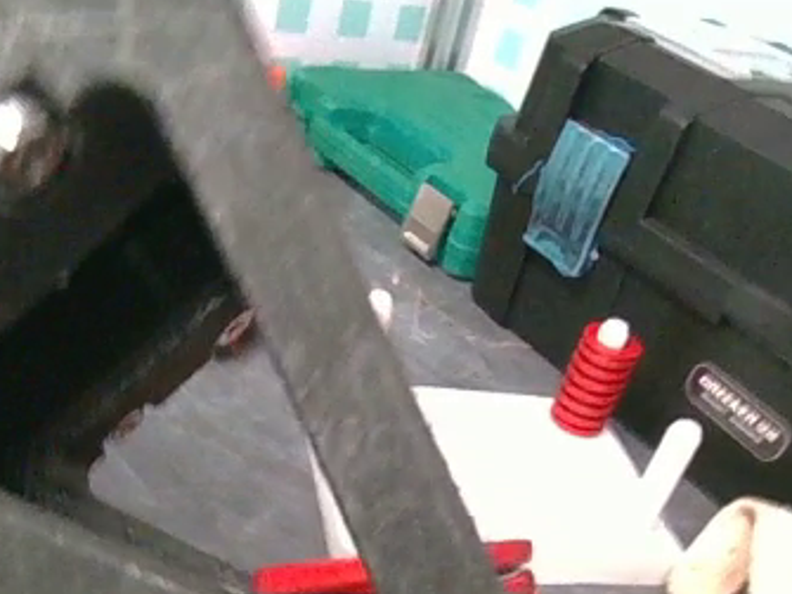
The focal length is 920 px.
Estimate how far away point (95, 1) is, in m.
0.058
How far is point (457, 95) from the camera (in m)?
0.719
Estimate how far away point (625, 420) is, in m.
0.494
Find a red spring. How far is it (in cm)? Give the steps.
Position in the image: (599, 370)
Endpoints: (570, 365), (623, 391)
Apparent size = √((623 - 570)² + (391 - 365)²) = 59 px
True size ≈ 2.8 cm
Distance from the camera = focal length · true size / apparent size = 920 · 2.8 / 59 = 43.7 cm
